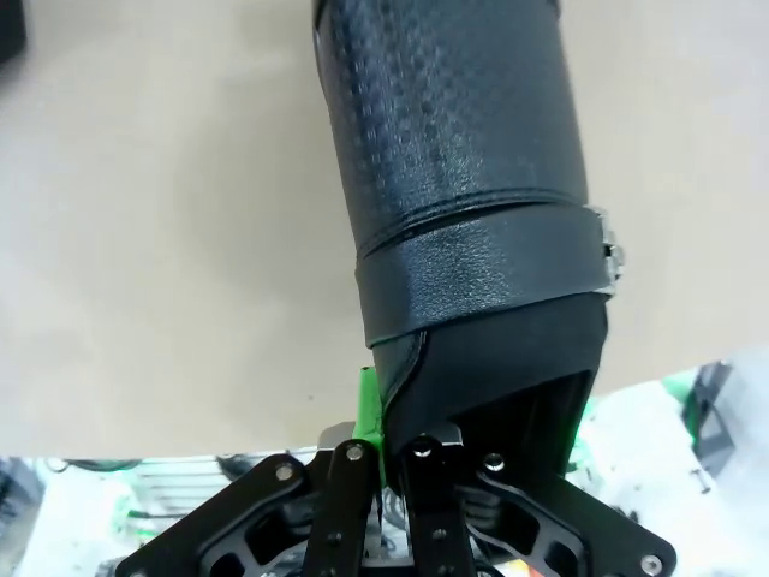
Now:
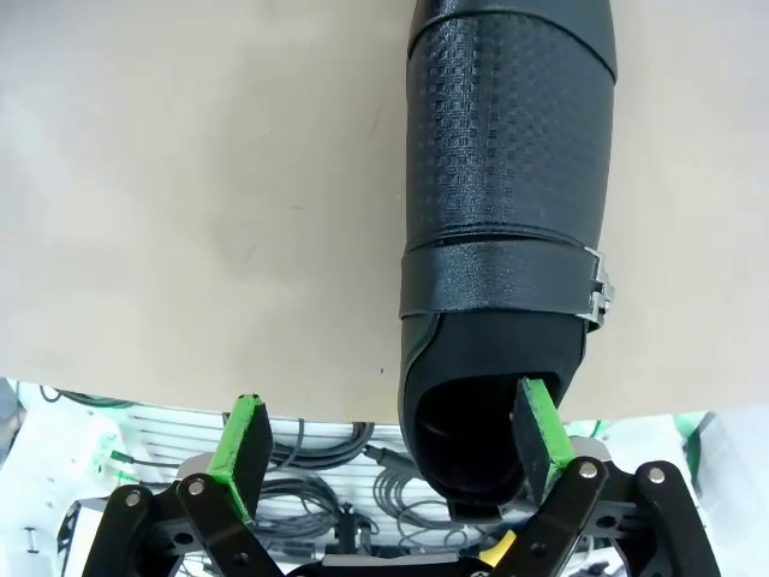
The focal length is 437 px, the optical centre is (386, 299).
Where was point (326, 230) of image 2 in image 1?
[221, 283]
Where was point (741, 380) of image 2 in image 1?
[702, 337]
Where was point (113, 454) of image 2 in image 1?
[130, 514]
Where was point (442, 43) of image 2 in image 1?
moved
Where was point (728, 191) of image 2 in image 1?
[612, 152]
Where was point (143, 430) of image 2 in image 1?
[154, 487]
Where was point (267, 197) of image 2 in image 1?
[167, 266]
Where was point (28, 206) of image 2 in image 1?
out of view
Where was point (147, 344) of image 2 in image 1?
[114, 406]
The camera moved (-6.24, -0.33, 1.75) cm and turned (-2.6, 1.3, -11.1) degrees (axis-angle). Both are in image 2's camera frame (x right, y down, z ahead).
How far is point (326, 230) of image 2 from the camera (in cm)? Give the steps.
In image 1: (221, 283)
Lens distortion: too large to triangulate
Depth by eye ~ 21.0 cm
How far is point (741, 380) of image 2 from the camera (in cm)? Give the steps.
In image 1: (702, 337)
Lens distortion: too large to triangulate
Depth by eye ~ 27.8 cm
